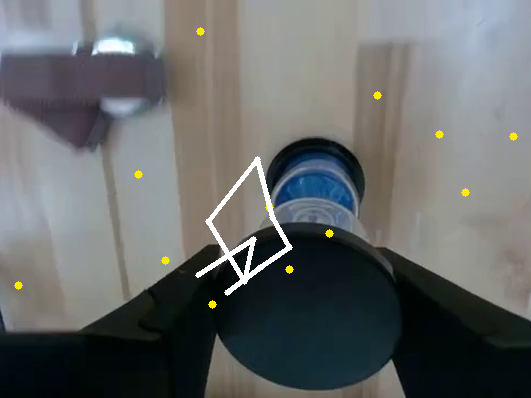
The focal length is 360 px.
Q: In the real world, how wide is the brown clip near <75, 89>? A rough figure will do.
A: 47 mm
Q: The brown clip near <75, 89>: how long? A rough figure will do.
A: 77 mm
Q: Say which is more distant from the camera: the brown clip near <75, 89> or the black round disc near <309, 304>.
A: the brown clip
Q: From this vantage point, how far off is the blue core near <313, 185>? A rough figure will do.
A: 139 mm
